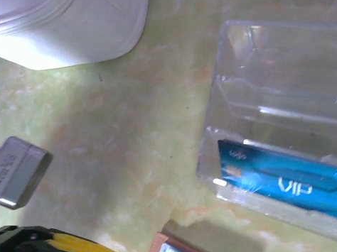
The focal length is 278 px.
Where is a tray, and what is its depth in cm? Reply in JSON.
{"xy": [309, 69], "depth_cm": 20.5}
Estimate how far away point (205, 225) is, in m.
0.24
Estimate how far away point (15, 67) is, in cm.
40.4
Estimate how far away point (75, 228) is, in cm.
31.5
